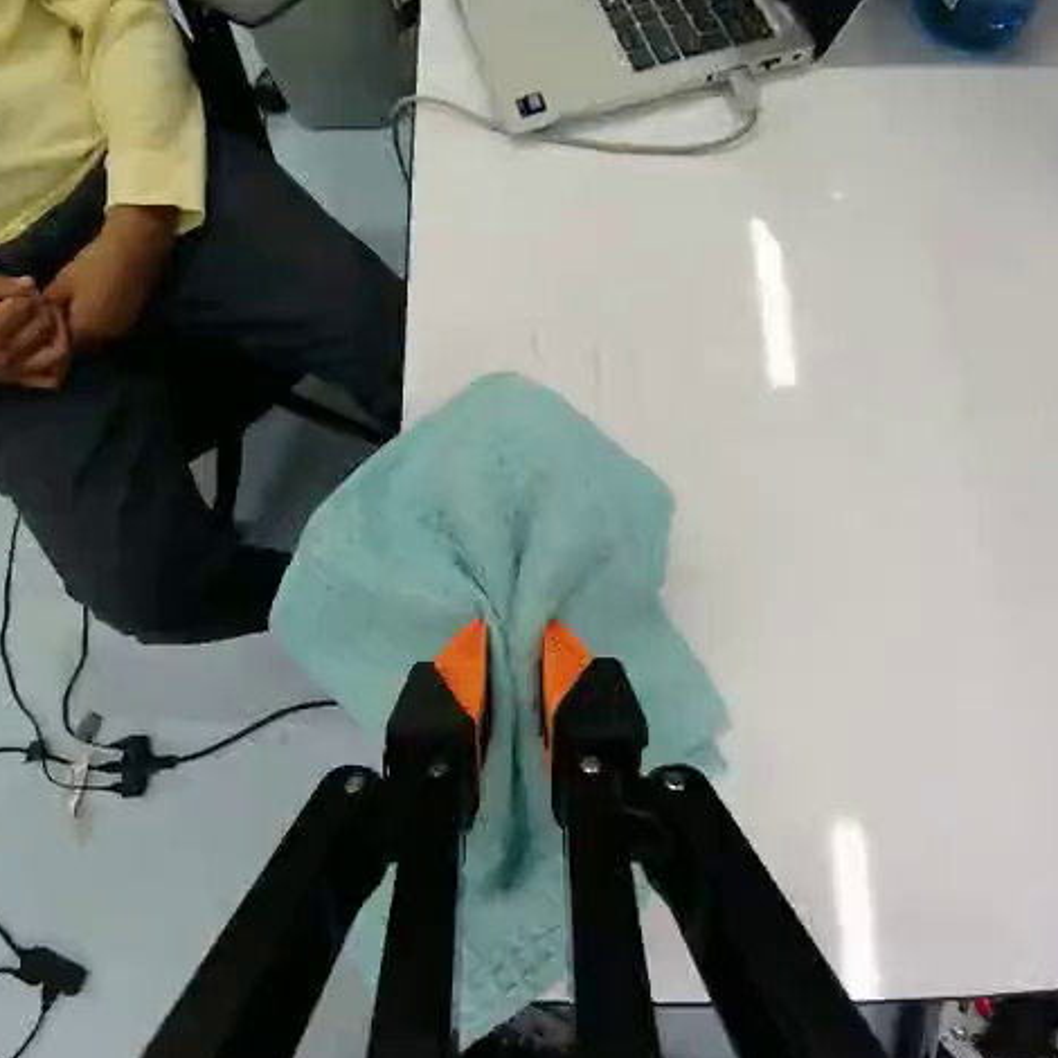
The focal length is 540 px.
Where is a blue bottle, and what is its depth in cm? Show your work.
Position in the image: (980, 21)
Edge pixels: (924, 21), (1027, 21)
Apparent size = 1027 − 924 = 103 px
Actual size ≈ 6.7 cm
Depth = focal length × actual size / apparent size = 540 × 6.7 / 103 = 35.1 cm
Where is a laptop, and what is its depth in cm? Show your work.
Position in the image: (566, 55)
Edge pixels: (480, 60), (811, 60)
Apparent size = 811 − 480 = 331 px
Actual size ≈ 23.0 cm
Depth = focal length × actual size / apparent size = 540 × 23.0 / 331 = 37.5 cm
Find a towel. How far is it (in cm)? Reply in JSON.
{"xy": [505, 516], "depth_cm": 19.6}
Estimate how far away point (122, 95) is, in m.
0.514
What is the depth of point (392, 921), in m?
0.095
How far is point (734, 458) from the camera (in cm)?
29.9
